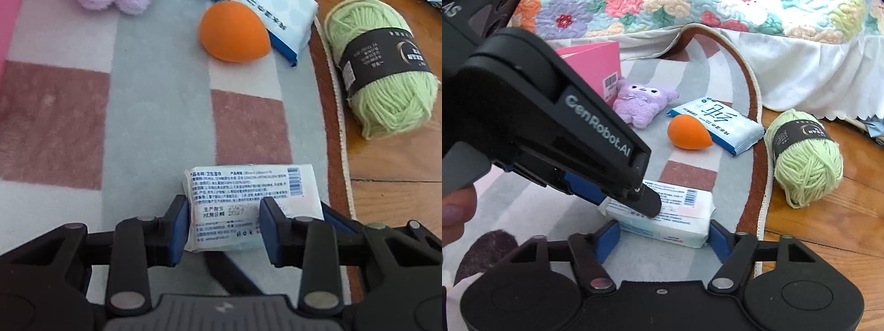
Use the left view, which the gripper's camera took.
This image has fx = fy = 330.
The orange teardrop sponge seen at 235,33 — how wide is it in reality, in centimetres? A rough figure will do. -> approx. 5 cm
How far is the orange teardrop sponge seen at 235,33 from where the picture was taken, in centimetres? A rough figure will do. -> approx. 20 cm
